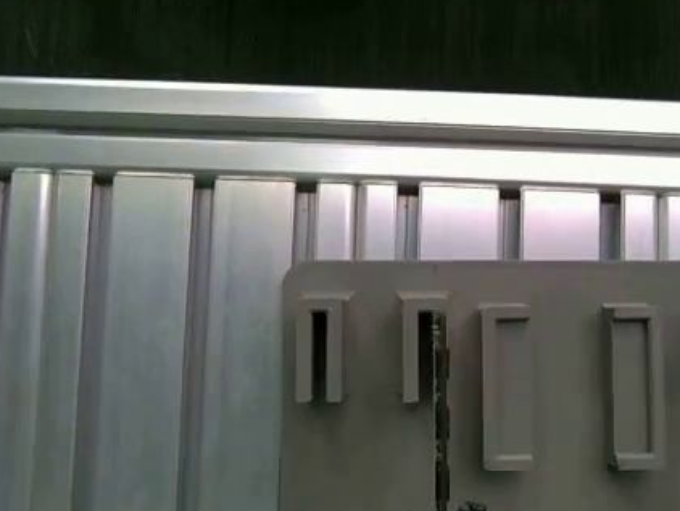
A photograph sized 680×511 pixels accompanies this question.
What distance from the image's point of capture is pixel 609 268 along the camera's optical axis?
0.23 metres

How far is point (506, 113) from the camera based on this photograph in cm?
24.4

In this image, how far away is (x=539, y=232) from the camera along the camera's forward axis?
0.24m

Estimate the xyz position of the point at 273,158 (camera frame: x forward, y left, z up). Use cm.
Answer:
(24.9, 2.5, 3.7)

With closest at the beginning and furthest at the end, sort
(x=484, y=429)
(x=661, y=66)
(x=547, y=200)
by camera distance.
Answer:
(x=484, y=429) < (x=547, y=200) < (x=661, y=66)

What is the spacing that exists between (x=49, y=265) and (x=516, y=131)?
0.609 feet

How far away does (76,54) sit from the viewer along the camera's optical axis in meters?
1.10

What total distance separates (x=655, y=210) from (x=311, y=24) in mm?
909

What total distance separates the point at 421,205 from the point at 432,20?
2.918ft

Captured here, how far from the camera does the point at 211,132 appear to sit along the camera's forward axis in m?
0.25

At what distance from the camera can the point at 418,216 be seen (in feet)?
0.80

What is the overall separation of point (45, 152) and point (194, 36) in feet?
2.91

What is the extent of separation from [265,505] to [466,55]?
0.93 m

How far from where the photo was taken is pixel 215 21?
3.520 feet

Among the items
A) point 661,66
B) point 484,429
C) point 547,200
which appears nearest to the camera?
point 484,429

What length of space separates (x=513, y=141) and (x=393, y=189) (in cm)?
5.1

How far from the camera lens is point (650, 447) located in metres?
0.21

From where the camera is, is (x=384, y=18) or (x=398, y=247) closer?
(x=398, y=247)

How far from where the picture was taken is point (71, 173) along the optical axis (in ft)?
0.84

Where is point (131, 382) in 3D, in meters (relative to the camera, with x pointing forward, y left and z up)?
(0.246, 0.078, -0.048)

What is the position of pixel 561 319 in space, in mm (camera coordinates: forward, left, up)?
(230, -82, -24)

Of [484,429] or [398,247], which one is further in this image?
[398,247]

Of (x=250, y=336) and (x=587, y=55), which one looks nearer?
(x=250, y=336)
